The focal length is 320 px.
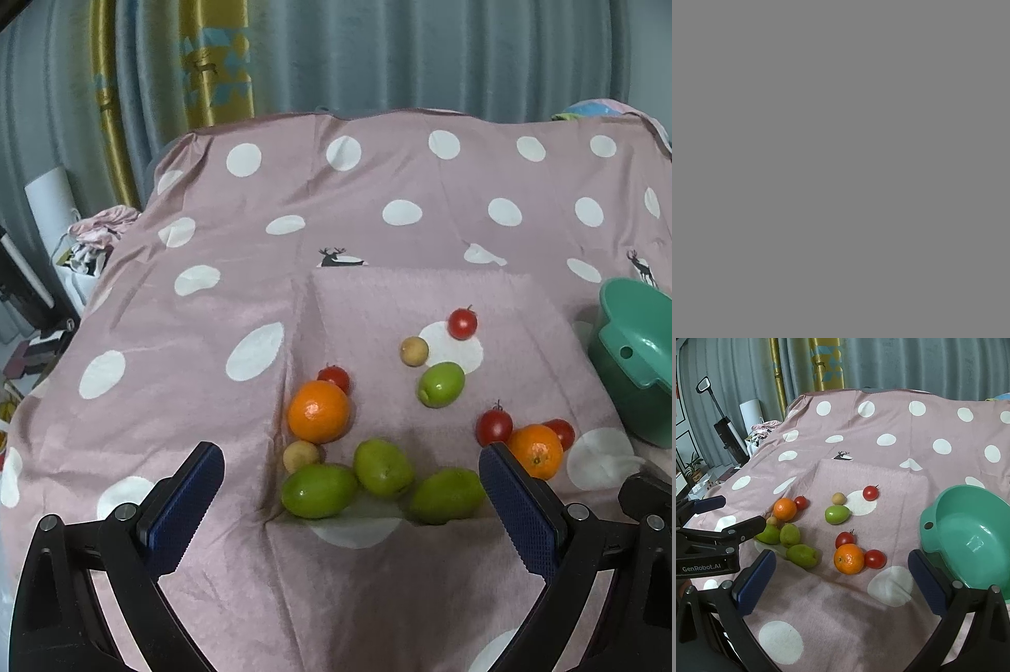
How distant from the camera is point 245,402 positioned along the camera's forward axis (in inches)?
9.75

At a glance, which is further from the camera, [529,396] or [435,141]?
[435,141]

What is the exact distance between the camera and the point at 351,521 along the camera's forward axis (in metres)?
0.165

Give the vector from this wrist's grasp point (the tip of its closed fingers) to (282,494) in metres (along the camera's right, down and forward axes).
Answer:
(-0.041, 0.056, 0.049)

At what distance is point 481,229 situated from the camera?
0.487 metres

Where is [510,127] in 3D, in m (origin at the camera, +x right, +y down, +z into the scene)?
(0.373, -0.469, 0.510)

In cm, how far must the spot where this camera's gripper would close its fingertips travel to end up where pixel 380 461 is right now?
7.6

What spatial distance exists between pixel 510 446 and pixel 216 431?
22.3cm

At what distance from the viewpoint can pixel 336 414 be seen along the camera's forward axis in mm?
219

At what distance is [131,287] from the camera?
0.419 m

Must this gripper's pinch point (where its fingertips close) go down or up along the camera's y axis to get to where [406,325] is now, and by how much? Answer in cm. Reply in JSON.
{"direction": "up", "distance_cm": 5.3}

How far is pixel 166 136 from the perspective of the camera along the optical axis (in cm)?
73.6

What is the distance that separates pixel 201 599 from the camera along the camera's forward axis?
0.133m

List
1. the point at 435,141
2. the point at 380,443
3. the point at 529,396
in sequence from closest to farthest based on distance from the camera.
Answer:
1. the point at 380,443
2. the point at 529,396
3. the point at 435,141

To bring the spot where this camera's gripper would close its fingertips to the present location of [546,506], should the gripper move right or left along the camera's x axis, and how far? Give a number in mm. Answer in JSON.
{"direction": "right", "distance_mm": 49}

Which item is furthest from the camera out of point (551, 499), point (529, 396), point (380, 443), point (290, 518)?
point (529, 396)

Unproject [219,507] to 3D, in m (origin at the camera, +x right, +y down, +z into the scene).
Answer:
(-0.076, 0.108, 0.173)

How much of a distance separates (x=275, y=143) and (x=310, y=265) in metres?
0.302

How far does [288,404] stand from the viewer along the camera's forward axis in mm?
237

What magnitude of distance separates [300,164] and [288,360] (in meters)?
0.441

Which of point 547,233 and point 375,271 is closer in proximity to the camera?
point 375,271

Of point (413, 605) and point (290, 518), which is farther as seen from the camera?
point (290, 518)

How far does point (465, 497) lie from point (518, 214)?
0.546 metres

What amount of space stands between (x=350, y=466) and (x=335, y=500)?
1.85 inches

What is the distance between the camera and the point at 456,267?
392 mm

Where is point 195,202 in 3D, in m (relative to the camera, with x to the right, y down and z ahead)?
(-0.272, -0.258, 0.532)

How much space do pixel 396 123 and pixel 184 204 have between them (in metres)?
0.442
